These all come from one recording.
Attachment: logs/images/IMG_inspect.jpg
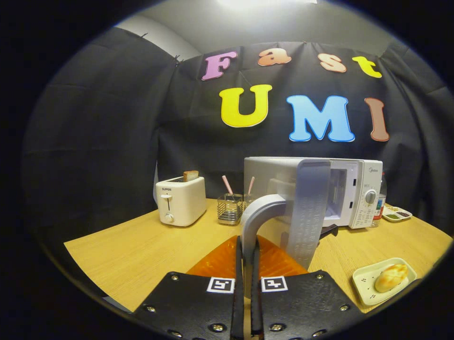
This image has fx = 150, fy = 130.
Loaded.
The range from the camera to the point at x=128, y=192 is 75.0 centimeters.
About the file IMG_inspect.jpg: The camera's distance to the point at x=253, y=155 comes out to 77.1 centimeters.
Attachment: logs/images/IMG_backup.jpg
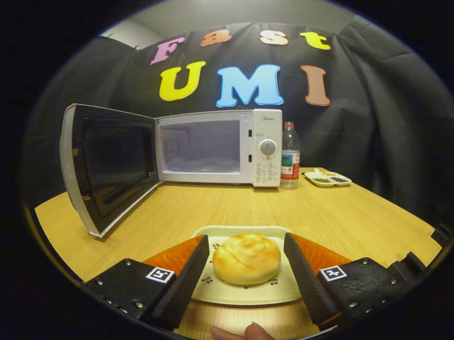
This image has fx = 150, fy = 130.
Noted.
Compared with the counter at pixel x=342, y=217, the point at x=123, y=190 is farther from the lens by 7.4 centimeters.
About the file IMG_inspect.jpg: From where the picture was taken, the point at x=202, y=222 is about 52.2 centimeters away.
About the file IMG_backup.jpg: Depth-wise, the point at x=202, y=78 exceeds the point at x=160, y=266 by 63.5 centimeters.
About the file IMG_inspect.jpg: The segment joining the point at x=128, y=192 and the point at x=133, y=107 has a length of 56.0 centimeters.
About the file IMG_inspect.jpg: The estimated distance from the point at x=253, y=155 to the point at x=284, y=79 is 55.2 centimeters.
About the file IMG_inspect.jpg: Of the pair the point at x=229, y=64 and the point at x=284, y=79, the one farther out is the point at x=229, y=64.
